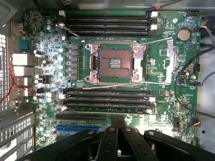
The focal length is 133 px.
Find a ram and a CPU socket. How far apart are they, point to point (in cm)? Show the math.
Ram: pixel (107, 108), depth ≈ 22.8 cm
CPU socket: pixel (114, 64), depth ≈ 22.5 cm
Difference in the image plane ≈ 7.6 cm
Depth difference = 22.8 − 22.5 = 0.3 cm
Total distance = √(difference in the image plane² + depth difference²) = √(7.6² + 0.3²) = 7.6 cm
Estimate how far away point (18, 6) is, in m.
0.18
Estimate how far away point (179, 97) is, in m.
0.22
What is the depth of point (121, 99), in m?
0.23
